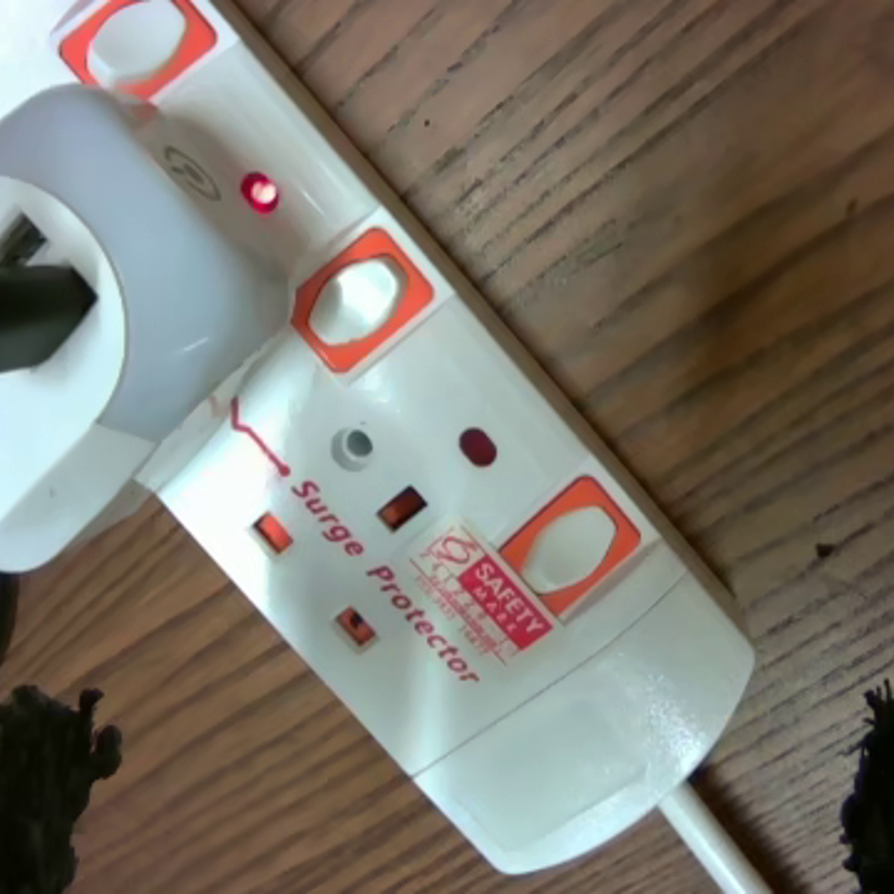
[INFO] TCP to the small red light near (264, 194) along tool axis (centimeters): 6.4
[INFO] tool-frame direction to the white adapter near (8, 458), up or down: up
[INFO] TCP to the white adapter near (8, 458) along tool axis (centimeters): 2.7
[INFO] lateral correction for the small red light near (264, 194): left
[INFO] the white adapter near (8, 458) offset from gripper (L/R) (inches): left: 2.6
